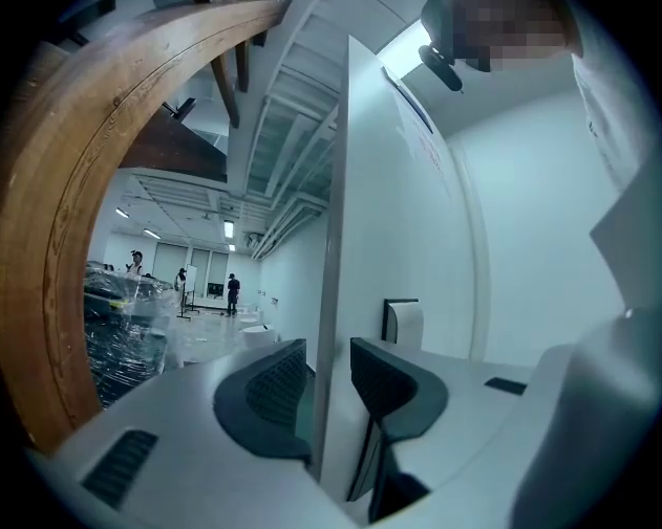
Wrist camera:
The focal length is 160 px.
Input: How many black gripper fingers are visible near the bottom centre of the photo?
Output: Two
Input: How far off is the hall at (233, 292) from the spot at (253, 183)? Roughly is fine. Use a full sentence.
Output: The hall at (233, 292) lies at a distance from the spot at (253, 183) of about 10 ft.
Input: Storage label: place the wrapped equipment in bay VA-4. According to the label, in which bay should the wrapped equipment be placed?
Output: Bay VA-4
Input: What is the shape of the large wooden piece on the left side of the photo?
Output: Curved, like an arch
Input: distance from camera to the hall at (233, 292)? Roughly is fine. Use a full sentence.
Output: From the lens, the hall at (233, 292) is about 13 ft away.
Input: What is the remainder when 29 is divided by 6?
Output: The remainder is 5.
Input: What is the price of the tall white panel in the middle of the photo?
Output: The photo cannot show its price
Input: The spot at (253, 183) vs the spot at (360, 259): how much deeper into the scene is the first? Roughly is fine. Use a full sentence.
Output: Taking the spot at (360, 259) as the reference, the spot at (253, 183) is farther away by 6 ft.
